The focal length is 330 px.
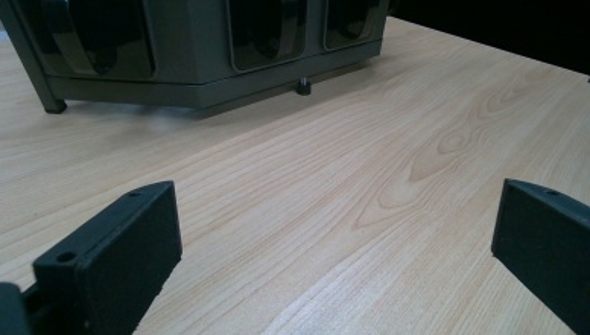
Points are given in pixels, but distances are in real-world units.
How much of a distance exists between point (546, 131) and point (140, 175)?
403 millimetres

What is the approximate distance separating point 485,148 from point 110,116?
0.360 m

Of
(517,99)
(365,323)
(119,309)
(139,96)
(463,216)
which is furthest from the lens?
(517,99)

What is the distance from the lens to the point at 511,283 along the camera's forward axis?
190 millimetres

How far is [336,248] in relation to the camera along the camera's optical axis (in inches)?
8.09

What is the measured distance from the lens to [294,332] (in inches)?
6.36

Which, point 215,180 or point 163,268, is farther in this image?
point 215,180

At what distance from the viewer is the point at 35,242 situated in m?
0.197

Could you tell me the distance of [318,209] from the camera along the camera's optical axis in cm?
23.3

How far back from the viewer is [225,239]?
21.0cm

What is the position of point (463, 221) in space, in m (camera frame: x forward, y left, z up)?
(0.230, -0.119, -0.038)

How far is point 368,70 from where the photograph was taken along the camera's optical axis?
45.7 centimetres

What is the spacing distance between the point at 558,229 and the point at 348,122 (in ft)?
0.883

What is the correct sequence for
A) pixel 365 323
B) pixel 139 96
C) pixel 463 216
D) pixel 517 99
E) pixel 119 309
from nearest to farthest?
1. pixel 119 309
2. pixel 365 323
3. pixel 463 216
4. pixel 139 96
5. pixel 517 99

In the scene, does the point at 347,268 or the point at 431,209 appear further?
the point at 431,209

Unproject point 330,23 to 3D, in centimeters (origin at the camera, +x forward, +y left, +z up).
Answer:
(35.4, -3.8, 15.4)

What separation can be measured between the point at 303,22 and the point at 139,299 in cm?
29.8

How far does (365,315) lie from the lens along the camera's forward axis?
17.1 cm

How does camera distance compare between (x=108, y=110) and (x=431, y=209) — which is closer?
(x=431, y=209)

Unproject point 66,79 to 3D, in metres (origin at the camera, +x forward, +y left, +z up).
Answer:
(0.290, 0.199, 0.076)

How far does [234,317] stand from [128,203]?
0.367ft

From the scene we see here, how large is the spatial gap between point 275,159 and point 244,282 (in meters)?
0.118

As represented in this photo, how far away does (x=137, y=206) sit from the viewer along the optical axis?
0.077 meters
